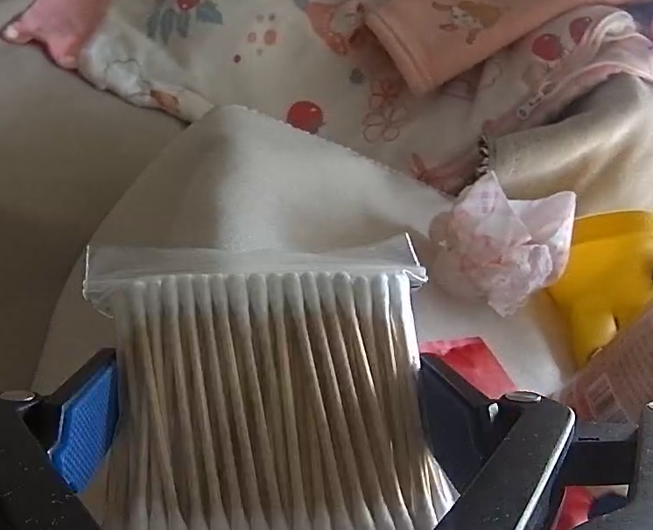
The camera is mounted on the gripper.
Depth to the spot at x=337, y=223, please. (in mm)
304 mm
Measure the straight-line distance from the spot at x=645, y=281 to the white cloth located at x=264, y=189. (in mm)
203 mm
Can you measure the spot at x=337, y=223 to the spot at x=584, y=350, in mm?
148 mm
What's the camera's distance to the white cloth located at x=264, y=189, in mm?
290 mm
